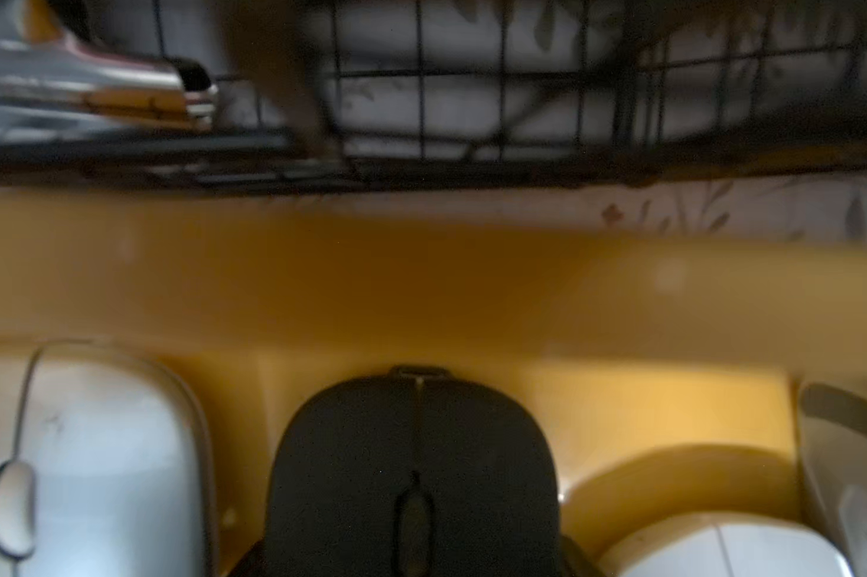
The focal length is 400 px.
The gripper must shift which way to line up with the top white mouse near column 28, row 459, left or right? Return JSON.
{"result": "left"}
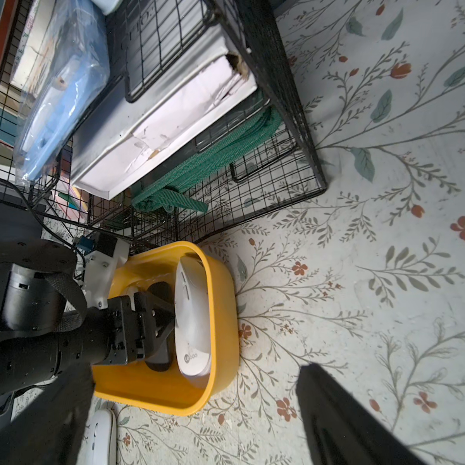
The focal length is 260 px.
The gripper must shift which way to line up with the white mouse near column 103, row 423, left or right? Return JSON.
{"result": "left"}
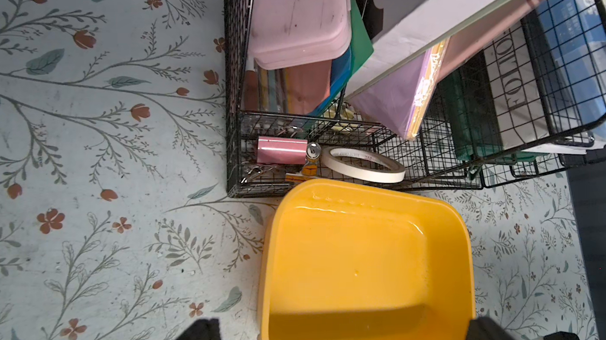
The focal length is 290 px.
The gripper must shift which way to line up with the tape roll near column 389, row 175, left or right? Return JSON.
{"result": "right"}
